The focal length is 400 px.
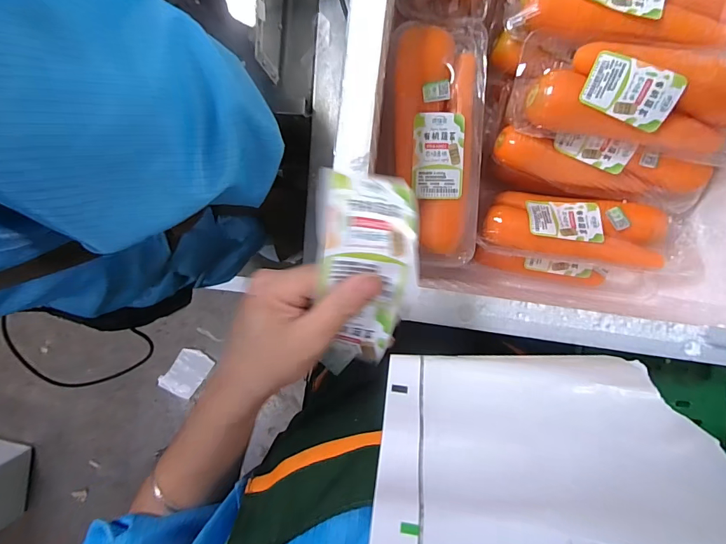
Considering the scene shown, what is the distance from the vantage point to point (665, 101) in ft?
1.176

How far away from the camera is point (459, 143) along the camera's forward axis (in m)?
0.384

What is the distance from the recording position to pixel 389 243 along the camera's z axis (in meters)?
0.229

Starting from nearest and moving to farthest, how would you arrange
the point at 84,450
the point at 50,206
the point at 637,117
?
the point at 50,206 → the point at 637,117 → the point at 84,450

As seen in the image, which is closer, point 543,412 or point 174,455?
point 543,412

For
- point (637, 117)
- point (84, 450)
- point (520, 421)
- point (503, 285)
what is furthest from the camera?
point (84, 450)

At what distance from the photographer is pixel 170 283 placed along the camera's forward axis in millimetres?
494

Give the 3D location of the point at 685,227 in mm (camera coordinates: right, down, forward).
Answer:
(365, -50, 453)

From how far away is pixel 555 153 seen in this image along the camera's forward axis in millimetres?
416

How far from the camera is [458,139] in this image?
0.383 metres

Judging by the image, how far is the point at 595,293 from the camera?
49.6 cm

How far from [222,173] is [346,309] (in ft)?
0.485

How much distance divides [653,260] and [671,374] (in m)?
0.201

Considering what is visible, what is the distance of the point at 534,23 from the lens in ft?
1.284

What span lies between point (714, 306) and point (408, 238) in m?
0.378

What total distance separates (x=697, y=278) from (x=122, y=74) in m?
0.553

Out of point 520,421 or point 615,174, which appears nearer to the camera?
point 520,421

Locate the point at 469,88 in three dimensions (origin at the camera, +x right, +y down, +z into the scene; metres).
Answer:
(0.103, -0.179, 0.388)

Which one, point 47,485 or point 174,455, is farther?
point 47,485

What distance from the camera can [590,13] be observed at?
0.372 m

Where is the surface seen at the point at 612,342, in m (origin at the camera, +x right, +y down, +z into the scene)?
(0.199, 0.057, 0.319)

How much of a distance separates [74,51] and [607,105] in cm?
40.6

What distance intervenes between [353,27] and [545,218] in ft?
0.901
